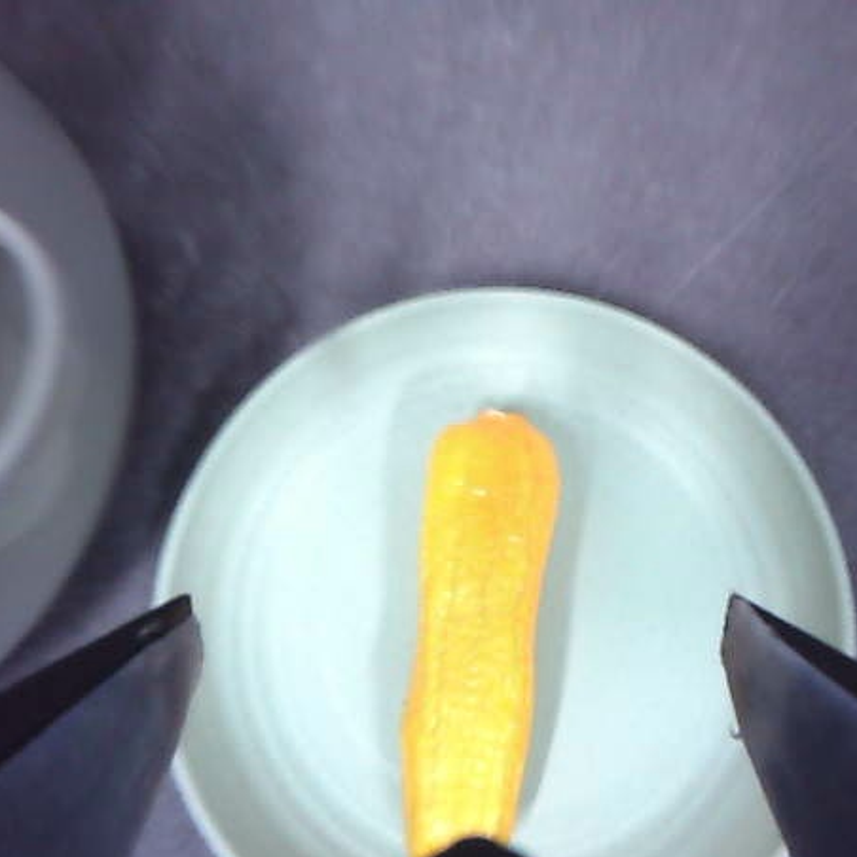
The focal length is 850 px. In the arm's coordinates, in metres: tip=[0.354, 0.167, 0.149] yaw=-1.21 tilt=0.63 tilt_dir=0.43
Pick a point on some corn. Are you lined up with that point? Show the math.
Corn: at (480, 626)
Spot straight below the gripper: (477, 642)
Error right in the picture ≈ 0.001 m
Error up in the picture ≈ 0.004 m
Picture right, in the arm's axes = (cos(yaw), sin(yaw)) = (cos(-1.21), sin(-1.21)) = (0.353, -0.936)
Picture up, in the arm's axes = (-sin(yaw), cos(yaw)) = (0.936, 0.353)
Move = error right × picture right + error up × picture up = 0.001 × (0.353, -0.936) + 0.004 × (0.936, 0.353) = (0.004, 0.000) m
Goal = tip + move = (0.354, 0.167) + (0.004, 0.000) = (0.358, 0.167) m
Distance to move = √(0.004² + 0.000²) = 0.004 m
Lined up (within 0.02 m)? 0.004 < 0.02, so yes
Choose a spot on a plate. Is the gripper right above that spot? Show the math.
Plate: at (692, 495)
Spot straight below the gripper: (477, 642)
Error right in the picture ≈ 0.066 m
Error up in the picture ≈ 0.047 m
Picture right, in the arm's axes = (cos(yaw), sin(yaw)) = (cos(-1.21), sin(-1.21)) = (0.353, -0.936)
Picture up, in the arm's axes = (-sin(yaw), cos(yaw)) = (0.936, 0.353)
Move = error right × picture right + error up × picture up = 0.066 × (0.353, -0.936) + 0.047 × (0.936, 0.353) = (0.067, -0.045) m
Goal = tip + move = (0.354, 0.167) + (0.067, -0.045) = (0.421, 0.122) m
Distance to move = √(0.067² + (-0.045)²) = 0.081 m
Lined up (within 0.02 m)? 0.081 ≥ 0.02, so no
